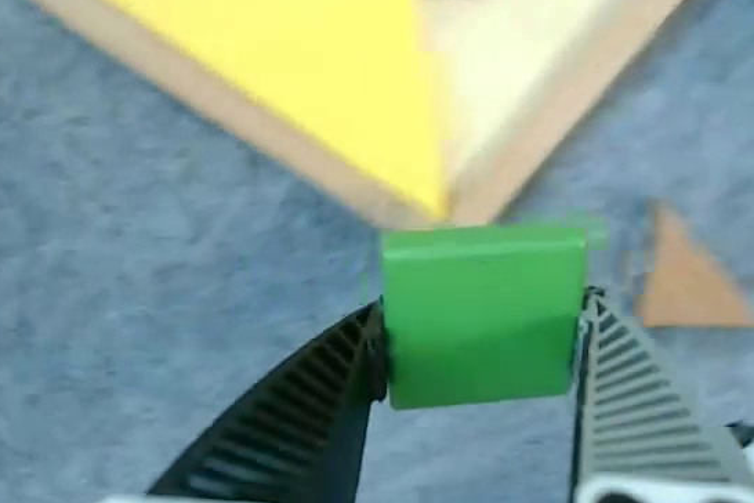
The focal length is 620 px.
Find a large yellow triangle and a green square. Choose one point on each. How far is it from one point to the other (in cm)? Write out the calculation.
Large yellow triangle: at (300, 14), depth ≈ 12.8 cm
Green square: at (481, 300), depth ≈ 11.3 cm
Difference across the image ≈ 6.7 cm
Depth difference = 12.8 − 11.3 = 1.5 cm
Straight-line distance = √(difference across the image² + depth difference²) = √(6.7² + 1.5²) = 6.9 cm
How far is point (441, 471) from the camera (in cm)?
19.3
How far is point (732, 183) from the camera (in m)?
0.15
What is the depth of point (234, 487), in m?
0.08
